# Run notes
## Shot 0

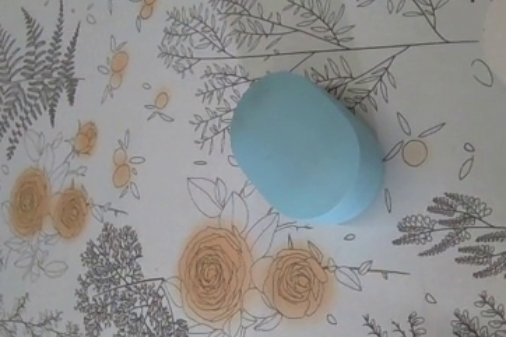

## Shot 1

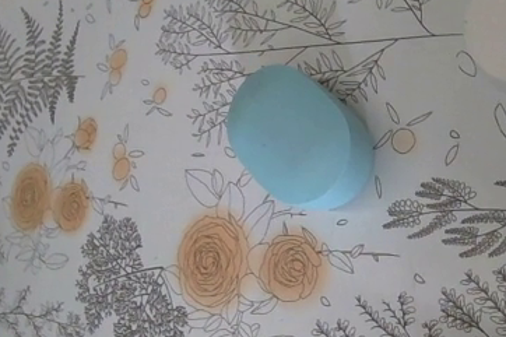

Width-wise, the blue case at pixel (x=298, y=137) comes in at 0.040 m.
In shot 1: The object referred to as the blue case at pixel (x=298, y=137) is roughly 0.061 m long.
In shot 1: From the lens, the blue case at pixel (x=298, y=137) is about 0.188 m away.
